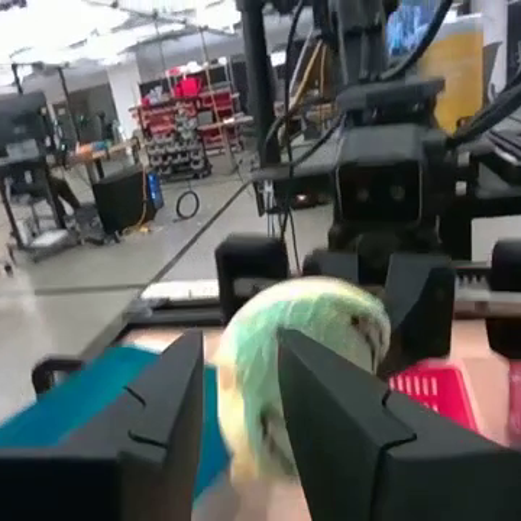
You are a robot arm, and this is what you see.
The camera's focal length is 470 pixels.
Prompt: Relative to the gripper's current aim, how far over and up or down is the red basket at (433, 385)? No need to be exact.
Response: Approximately 0.19 m right and 0.18 m down.

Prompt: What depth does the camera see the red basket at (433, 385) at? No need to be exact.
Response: 0.41 m, roughly.

